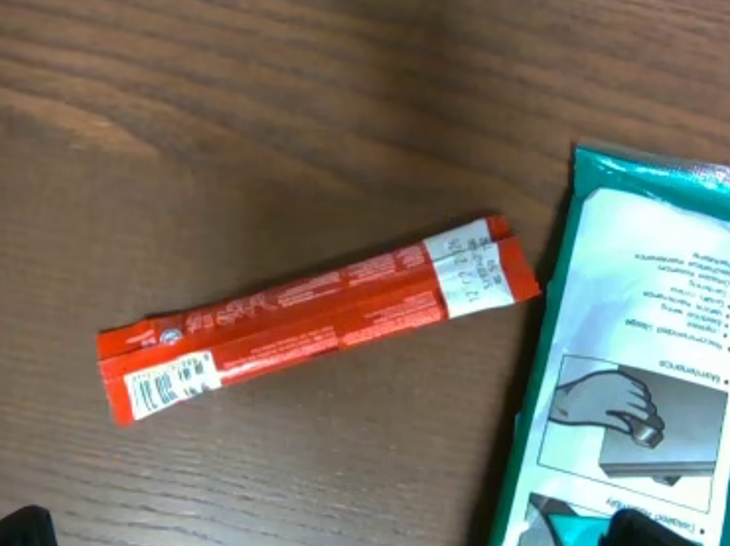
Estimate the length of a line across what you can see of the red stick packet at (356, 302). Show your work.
Actual size ~ 15.9 cm
Endpoints: (103, 381), (524, 251)
Apparent size = sqrt((524 - 103)**2 + (381 - 251)**2) = 441 px
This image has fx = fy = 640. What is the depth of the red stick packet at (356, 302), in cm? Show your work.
Depth = focal length * actual size / apparent size = 640 * 15.9 / 441 = 23.1 cm
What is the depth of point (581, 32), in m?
0.250
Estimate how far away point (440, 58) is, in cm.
24.8
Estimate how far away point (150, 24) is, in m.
0.247
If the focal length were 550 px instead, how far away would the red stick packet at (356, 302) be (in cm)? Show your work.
Depth = focal length * actual size / apparent size = 550 * 15.9 / 441 = 19.8 cm
